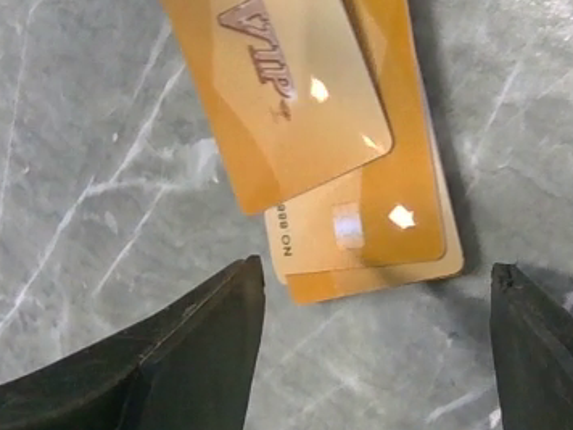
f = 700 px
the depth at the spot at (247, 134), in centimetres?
The spot at (247, 134) sits about 18.7 centimetres away.

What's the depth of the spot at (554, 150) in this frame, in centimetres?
Somewhere near 13.8 centimetres.

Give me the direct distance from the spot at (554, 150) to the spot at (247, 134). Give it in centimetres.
Estimated: 8.2 centimetres.

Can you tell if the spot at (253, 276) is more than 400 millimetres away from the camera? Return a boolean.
False

